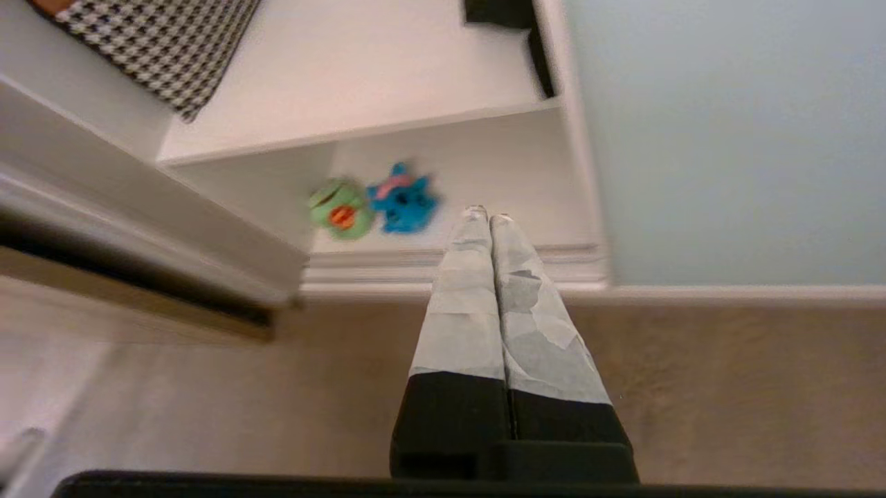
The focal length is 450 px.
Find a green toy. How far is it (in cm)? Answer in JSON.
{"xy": [342, 213], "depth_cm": 109.7}
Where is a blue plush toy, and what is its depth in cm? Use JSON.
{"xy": [401, 199], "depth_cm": 103.0}
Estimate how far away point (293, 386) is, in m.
1.136
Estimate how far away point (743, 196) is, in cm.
53.2
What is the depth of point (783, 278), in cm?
73.6
